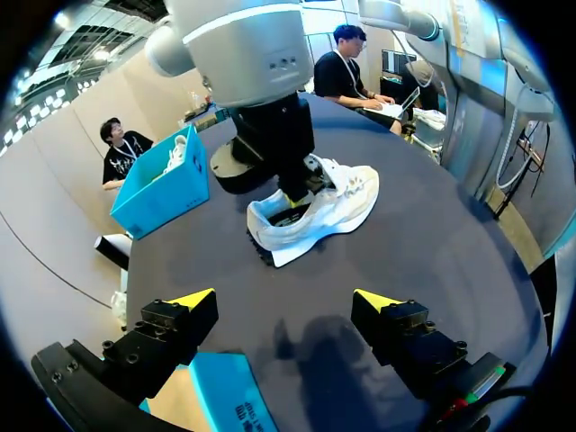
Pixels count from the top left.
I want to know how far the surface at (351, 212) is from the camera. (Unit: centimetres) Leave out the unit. 32.9
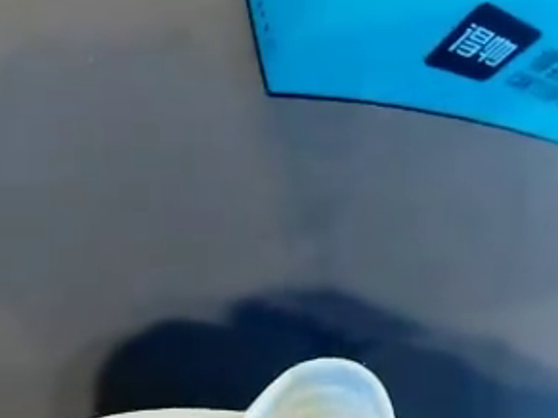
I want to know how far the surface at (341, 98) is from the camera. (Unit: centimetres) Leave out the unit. 23.7
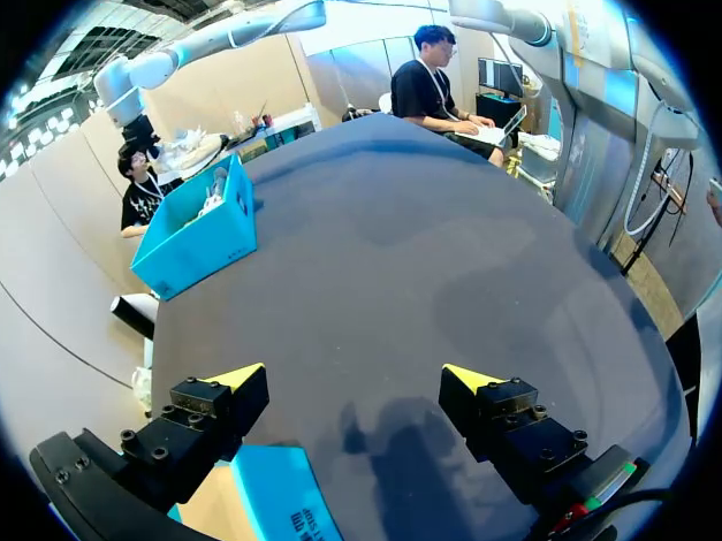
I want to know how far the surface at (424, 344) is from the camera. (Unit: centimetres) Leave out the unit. 30.9
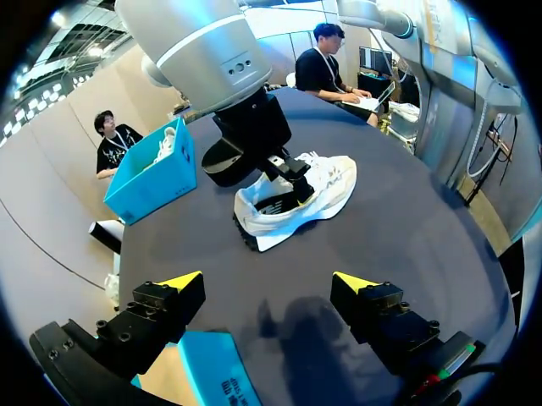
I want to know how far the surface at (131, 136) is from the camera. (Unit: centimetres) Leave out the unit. 133.0
